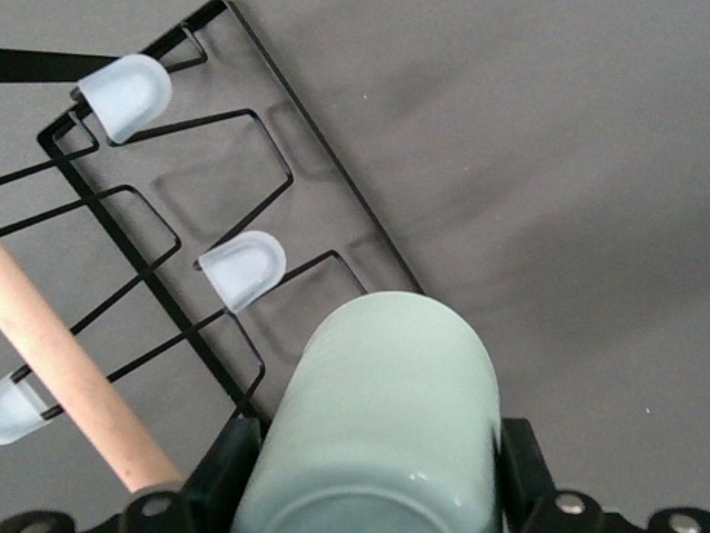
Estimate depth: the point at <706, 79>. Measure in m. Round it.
roughly 0.29 m
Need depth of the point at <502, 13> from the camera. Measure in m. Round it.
roughly 0.30 m
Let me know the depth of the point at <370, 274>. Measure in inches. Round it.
roughly 14 in
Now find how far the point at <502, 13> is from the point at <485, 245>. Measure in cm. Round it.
roughly 12 cm
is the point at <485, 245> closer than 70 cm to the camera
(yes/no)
yes
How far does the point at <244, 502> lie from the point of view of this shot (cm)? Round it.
roughly 12 cm
